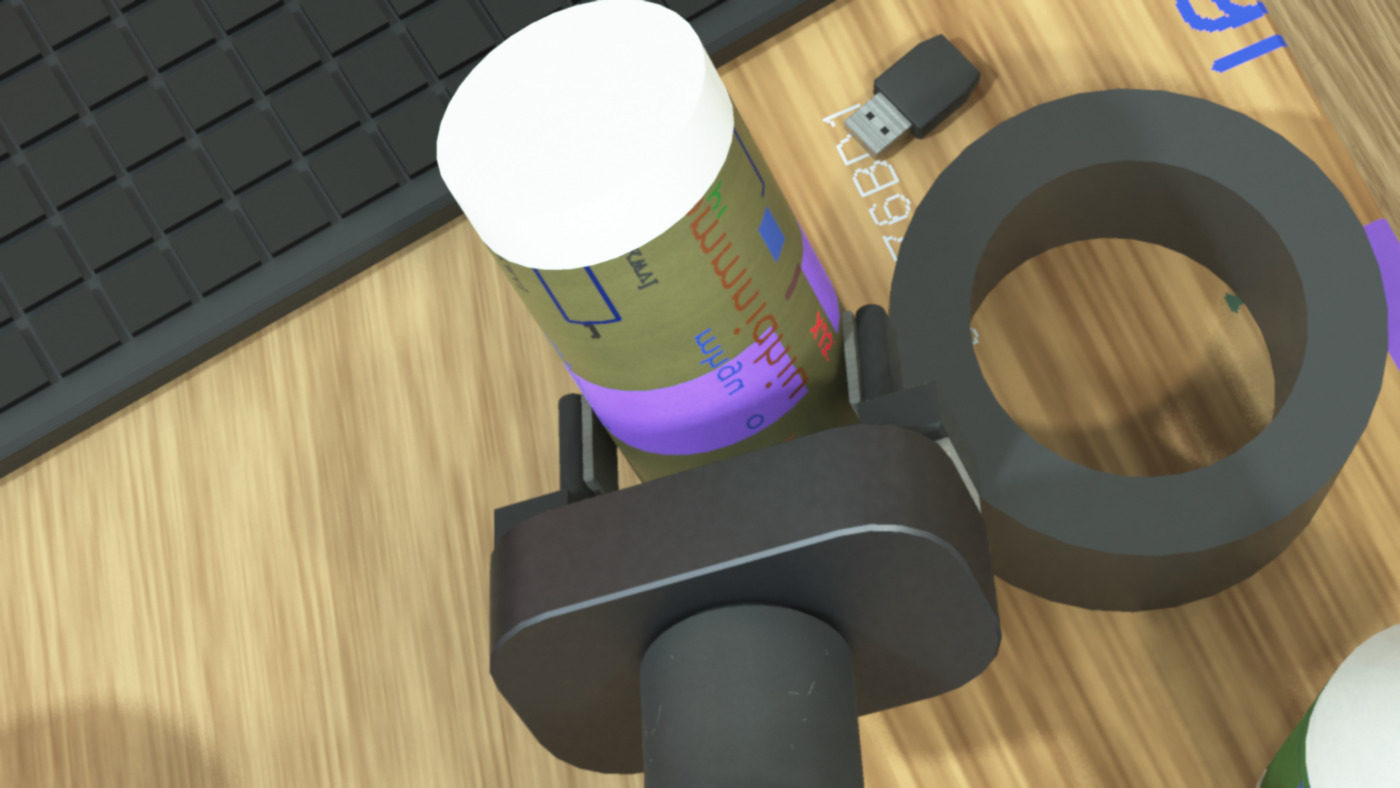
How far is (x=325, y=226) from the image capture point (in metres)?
0.753

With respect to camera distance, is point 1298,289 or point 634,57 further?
point 1298,289

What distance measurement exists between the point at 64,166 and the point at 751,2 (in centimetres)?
17.1

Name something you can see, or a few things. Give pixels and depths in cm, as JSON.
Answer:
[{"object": "USB stick", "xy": [914, 96], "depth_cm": 77.1}]

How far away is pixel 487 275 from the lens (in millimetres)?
764

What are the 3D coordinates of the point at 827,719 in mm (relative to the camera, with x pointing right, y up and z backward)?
(23, -60, -578)

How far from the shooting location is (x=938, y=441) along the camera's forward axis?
609 mm

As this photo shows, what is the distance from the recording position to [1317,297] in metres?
0.709

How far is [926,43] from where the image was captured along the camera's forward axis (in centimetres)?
77.5

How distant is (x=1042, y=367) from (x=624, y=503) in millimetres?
181

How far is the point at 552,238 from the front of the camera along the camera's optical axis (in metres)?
0.586

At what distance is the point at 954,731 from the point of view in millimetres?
727

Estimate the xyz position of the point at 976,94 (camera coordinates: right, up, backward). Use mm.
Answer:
(68, 74, -779)

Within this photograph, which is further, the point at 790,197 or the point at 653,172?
the point at 790,197

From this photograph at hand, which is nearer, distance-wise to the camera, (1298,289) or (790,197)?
(1298,289)

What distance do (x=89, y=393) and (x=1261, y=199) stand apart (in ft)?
0.906

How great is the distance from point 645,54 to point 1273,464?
7.33 inches

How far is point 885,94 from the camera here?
77.1 cm
